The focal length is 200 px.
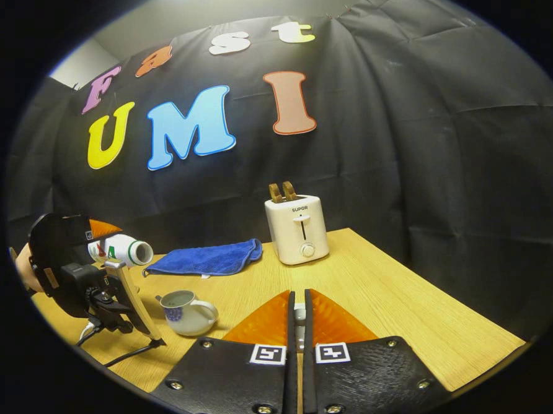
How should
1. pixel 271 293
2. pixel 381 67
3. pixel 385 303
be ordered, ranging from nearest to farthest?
pixel 385 303, pixel 271 293, pixel 381 67

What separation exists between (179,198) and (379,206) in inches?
27.70

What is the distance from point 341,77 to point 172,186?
0.833 m

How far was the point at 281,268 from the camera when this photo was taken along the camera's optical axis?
17.63 inches

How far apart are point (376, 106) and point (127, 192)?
1.016m

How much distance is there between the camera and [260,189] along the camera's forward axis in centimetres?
68.5

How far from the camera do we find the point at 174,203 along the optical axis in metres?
0.662

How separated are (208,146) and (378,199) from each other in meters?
0.624

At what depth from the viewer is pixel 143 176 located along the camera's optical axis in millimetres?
639

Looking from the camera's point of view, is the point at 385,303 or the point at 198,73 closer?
the point at 385,303

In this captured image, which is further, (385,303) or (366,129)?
(366,129)

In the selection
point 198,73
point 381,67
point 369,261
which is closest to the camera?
point 369,261

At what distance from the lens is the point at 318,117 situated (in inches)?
26.48

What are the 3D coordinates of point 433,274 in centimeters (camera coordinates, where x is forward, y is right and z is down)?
(41.0, 45.2, 22.7)

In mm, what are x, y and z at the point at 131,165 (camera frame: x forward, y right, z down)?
(627, -594, -188)

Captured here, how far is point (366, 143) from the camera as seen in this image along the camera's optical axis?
61.3cm

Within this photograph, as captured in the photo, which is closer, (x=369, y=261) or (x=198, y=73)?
(x=369, y=261)

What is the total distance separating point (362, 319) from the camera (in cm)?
19.9

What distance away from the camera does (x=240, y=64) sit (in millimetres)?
622

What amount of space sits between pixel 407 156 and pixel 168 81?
3.267ft

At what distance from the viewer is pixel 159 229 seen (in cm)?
66.8

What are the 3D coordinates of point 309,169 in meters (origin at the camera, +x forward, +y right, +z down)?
(0.695, 0.116, -0.153)
